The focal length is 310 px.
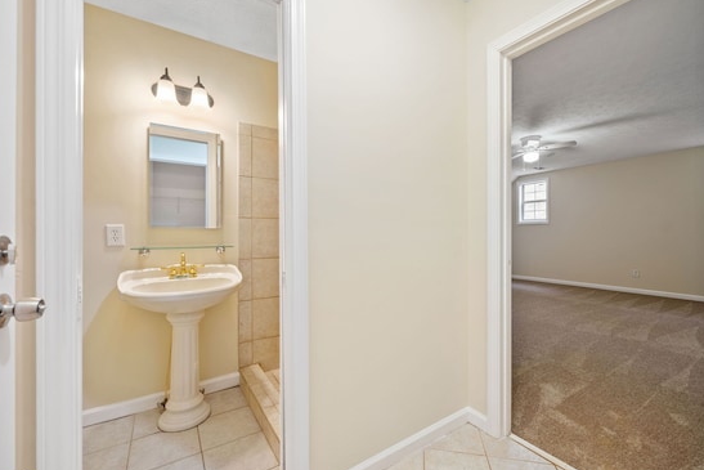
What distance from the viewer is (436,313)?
5.55 feet

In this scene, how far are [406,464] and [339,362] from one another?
0.66 metres

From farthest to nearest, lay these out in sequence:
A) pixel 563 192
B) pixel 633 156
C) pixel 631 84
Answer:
pixel 563 192 > pixel 633 156 > pixel 631 84

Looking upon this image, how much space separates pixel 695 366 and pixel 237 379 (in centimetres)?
376

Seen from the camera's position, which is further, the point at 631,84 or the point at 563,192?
the point at 563,192

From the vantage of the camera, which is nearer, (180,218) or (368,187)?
(368,187)

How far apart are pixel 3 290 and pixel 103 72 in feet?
5.85

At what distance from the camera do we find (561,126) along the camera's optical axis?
381 centimetres

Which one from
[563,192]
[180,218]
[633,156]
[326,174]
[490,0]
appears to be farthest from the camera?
[563,192]

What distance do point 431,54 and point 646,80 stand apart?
242 centimetres

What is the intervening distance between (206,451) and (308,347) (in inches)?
37.3

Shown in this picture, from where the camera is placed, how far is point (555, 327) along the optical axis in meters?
3.54

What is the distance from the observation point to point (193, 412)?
6.27ft

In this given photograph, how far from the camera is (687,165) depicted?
467 centimetres

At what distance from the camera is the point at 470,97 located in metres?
1.75

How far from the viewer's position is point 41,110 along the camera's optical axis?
873 millimetres

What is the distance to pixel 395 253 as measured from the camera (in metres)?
1.53

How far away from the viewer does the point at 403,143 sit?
1.54 m

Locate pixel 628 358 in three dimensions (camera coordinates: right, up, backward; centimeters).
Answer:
(250, -111, -264)

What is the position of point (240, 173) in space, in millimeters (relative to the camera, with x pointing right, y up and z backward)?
(-827, 468, -2324)

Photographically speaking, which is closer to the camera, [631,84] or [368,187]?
[368,187]

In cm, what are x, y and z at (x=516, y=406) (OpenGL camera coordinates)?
(106, -109, -192)

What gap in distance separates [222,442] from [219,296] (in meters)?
0.77
